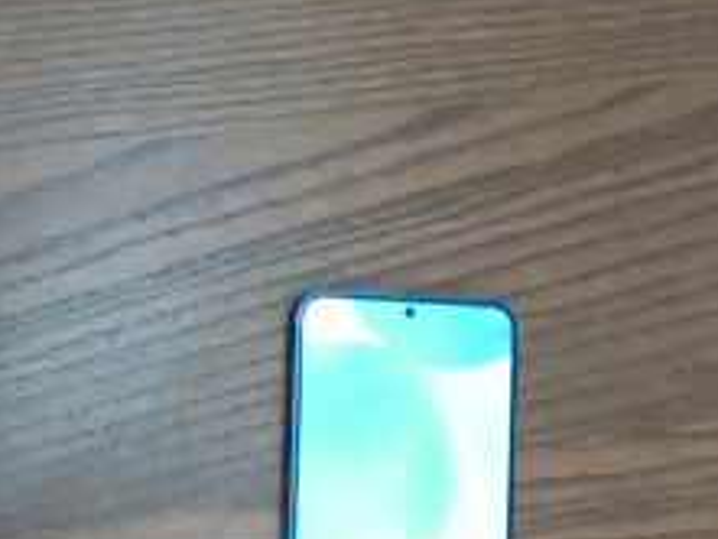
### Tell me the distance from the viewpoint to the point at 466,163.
380 millimeters.

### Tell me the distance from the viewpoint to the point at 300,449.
337 millimeters.

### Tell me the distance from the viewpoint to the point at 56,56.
333 millimeters.

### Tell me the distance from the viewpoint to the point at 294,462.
336 millimeters.

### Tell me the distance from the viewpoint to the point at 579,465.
381 millimeters.

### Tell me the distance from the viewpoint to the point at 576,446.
382 millimeters.

